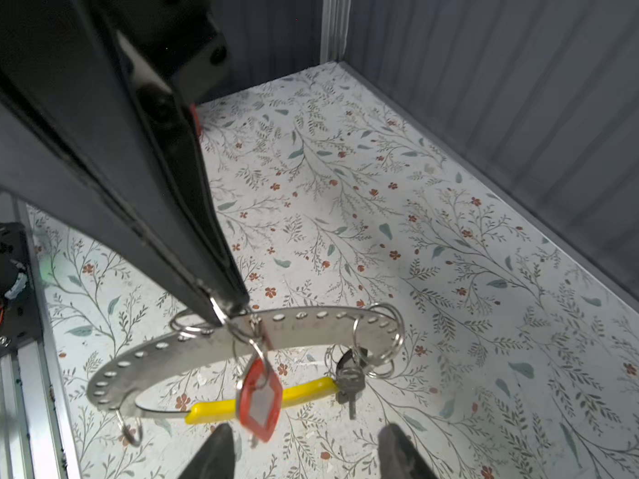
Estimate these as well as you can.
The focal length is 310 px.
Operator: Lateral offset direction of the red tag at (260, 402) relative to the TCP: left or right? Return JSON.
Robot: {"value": "left"}
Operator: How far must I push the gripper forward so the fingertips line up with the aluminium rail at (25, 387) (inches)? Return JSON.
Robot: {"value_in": 8.3}
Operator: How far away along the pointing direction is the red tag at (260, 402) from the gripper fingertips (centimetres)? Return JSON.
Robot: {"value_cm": 1.4}
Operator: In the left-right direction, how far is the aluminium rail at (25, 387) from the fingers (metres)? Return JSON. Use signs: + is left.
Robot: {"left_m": 0.340}
